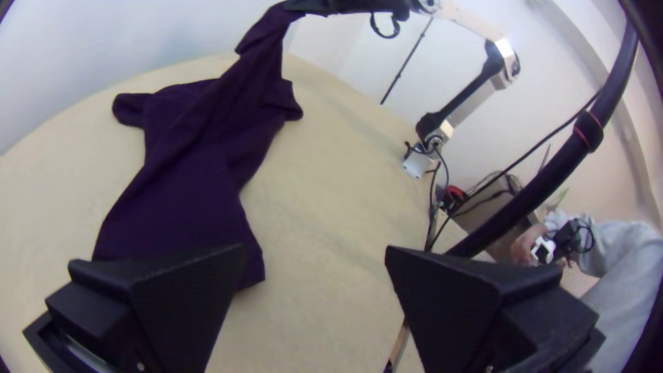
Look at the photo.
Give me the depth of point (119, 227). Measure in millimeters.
219mm
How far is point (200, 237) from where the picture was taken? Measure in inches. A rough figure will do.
10in
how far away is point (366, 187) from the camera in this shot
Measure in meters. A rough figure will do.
0.46m
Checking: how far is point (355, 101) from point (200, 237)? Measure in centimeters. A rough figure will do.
64cm
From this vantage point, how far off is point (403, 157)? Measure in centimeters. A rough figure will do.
60cm
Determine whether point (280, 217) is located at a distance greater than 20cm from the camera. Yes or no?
yes
